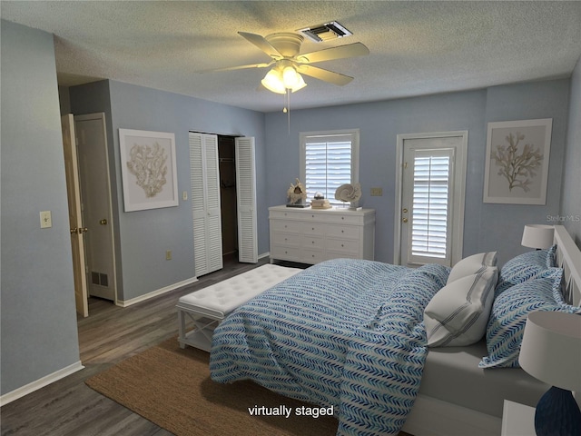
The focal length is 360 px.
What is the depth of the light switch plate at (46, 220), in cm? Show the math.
Opposite edges: (45, 210), (45, 228)
Actual size ≈ 12.4 cm
Apparent size = 228 - 210 = 18 px
Depth = focal length · actual size / apparent size = 360 · 12.4 / 18 = 248.0 cm
